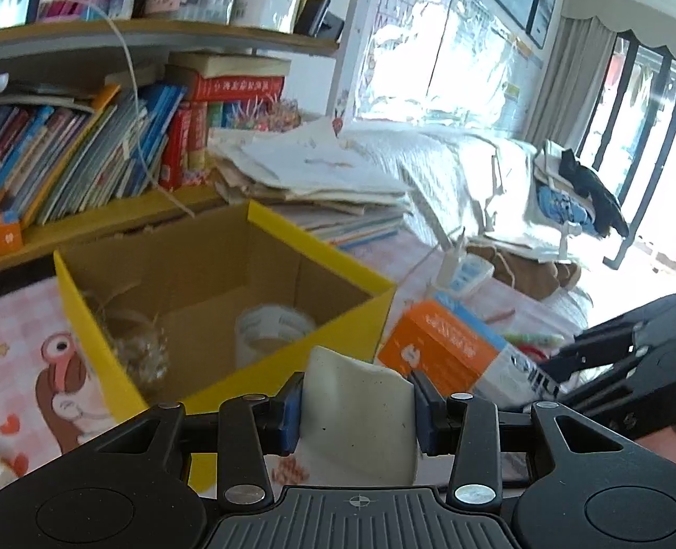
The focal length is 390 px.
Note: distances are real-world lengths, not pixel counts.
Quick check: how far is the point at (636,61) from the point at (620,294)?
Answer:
230 centimeters
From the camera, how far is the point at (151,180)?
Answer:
62 centimeters
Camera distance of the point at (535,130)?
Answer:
301 centimeters
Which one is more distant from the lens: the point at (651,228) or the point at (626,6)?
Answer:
The point at (651,228)
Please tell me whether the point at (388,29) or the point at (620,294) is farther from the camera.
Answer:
The point at (620,294)
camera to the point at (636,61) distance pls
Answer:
253 centimeters
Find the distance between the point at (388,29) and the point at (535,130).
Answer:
245 centimeters
